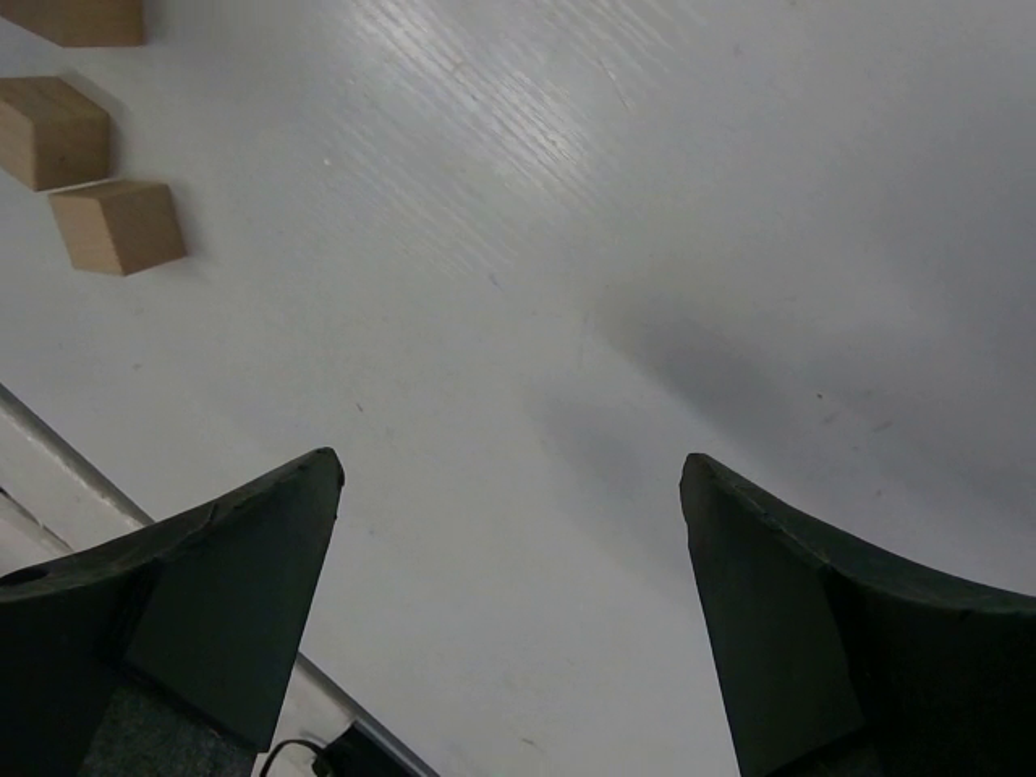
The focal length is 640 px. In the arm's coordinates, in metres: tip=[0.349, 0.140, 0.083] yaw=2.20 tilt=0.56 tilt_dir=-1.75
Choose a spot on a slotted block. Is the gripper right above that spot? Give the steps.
Slotted block: pixel (123, 28)
Where the gripper would land: (602, 349)
Gap right in the image ≈ -0.177 m
Gap up in the image ≈ 0.094 m
Image right, in the arm's axes = (cos(yaw), sin(yaw)) = (cos(2.20), sin(2.20)) = (-0.589, 0.808)
Image up, in the arm's axes = (-sin(yaw), cos(yaw)) = (-0.808, -0.589)
Move = gap right × image right + gap up × image up = -0.177 × (-0.589, 0.808) + 0.094 × (-0.808, -0.589) = (0.028, -0.198) m
Target = tip + move = (0.349, 0.140) + (0.028, -0.198) = (0.377, -0.058) m
Distance to move = √(0.028² + (-0.198)²) = 0.200 m
Lined up (within 0.02 m)? 0.200 ≥ 0.02, so no
